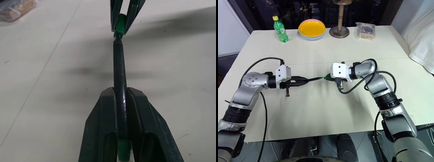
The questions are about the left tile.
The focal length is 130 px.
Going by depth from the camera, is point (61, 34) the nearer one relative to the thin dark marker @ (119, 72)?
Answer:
No
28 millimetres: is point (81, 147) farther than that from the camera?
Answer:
Yes
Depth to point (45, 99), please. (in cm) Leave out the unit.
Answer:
21.6
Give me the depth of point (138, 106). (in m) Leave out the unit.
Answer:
0.069
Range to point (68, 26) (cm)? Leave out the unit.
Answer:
35.2
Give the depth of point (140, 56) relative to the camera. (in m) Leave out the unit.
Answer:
0.223
